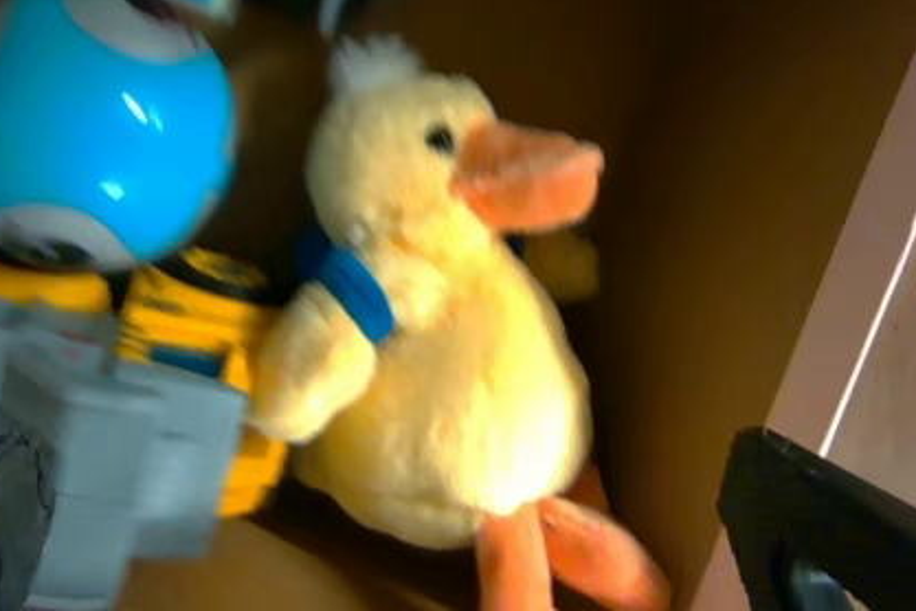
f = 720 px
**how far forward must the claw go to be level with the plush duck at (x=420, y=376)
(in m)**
0.056 metres

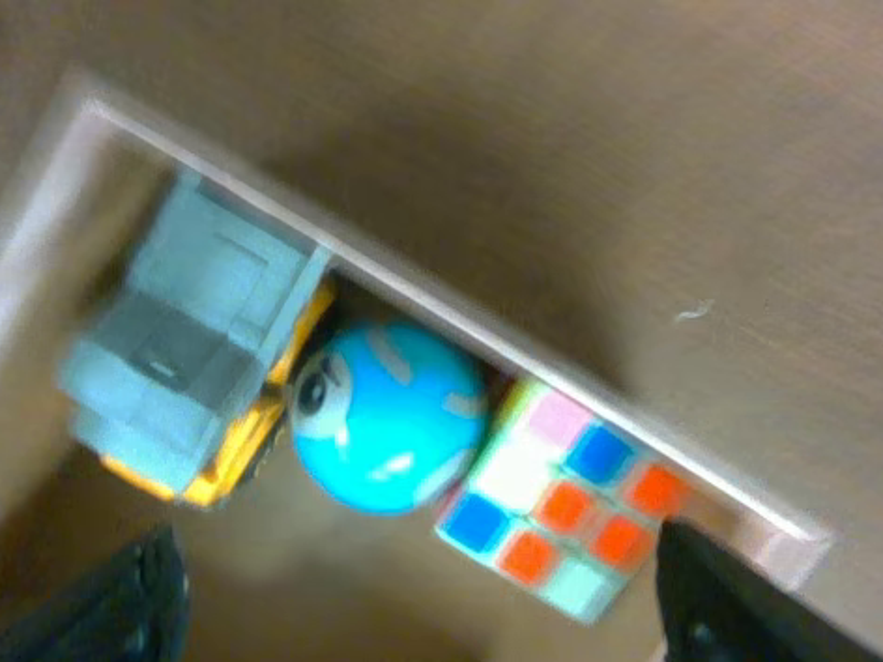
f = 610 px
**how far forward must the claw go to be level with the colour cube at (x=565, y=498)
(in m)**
0.073 metres

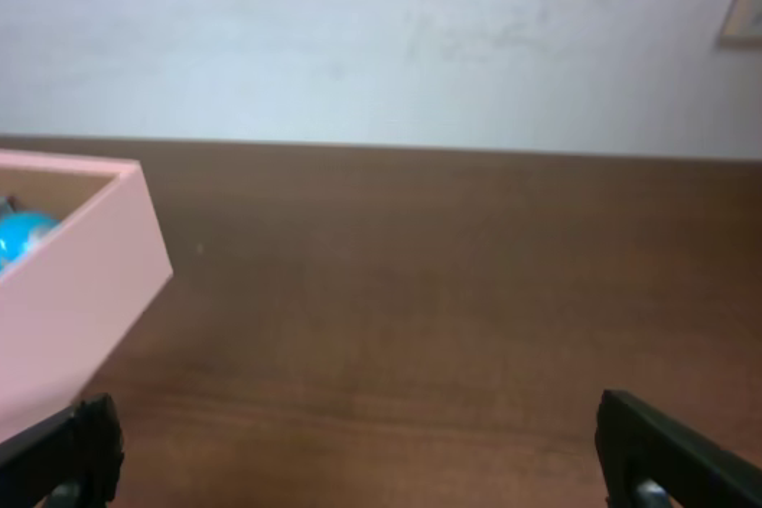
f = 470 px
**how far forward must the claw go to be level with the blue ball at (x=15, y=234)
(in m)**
0.236 metres

